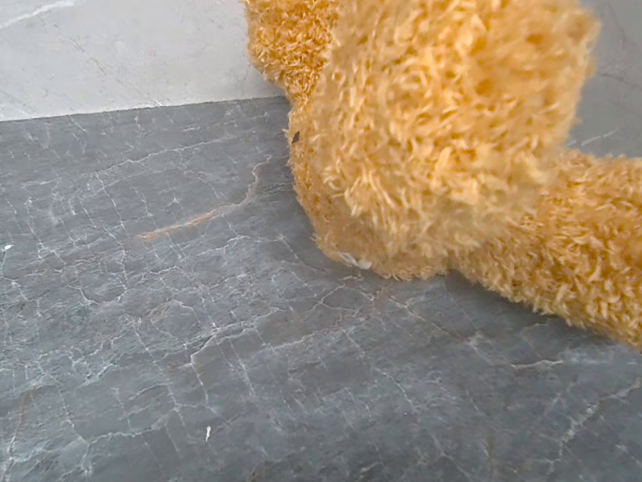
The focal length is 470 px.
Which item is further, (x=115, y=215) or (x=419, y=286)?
(x=115, y=215)

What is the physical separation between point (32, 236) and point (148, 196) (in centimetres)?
7.7

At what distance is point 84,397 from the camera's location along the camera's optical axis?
19.7cm

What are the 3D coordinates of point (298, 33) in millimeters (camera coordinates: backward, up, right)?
(-237, 93, -13)

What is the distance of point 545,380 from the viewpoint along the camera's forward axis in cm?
23.1

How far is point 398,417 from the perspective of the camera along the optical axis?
0.208 m

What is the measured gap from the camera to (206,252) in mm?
273

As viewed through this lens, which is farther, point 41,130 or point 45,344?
point 41,130

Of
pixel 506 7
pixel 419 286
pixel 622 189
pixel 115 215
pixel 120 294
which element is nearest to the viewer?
pixel 506 7

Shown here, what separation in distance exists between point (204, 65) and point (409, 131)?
348mm

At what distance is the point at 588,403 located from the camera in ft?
0.739

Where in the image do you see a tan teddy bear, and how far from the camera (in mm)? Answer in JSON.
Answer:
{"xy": [460, 108], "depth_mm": 111}

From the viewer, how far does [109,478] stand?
0.173 metres

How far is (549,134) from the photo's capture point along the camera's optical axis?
0.379 ft

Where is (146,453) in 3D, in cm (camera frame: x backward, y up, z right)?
(-18.2, -8.3, -7.4)

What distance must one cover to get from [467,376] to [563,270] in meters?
0.060

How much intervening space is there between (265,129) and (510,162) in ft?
0.946

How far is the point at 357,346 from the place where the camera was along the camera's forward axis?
0.234m
